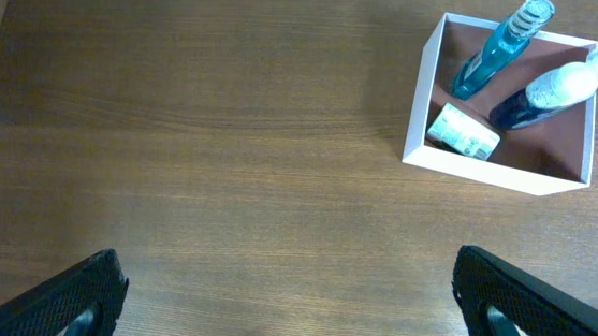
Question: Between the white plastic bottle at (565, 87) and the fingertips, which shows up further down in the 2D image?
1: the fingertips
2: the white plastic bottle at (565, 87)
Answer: 1

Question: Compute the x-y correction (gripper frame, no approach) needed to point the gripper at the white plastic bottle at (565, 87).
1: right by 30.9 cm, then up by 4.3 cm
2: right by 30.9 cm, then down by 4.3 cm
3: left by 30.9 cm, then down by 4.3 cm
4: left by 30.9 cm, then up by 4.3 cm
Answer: 2

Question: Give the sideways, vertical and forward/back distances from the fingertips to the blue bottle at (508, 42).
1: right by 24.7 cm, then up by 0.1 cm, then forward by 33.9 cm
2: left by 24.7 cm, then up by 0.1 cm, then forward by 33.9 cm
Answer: 1

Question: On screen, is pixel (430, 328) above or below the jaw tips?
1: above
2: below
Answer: 2

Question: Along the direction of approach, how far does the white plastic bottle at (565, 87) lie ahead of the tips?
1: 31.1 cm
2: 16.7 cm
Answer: 1

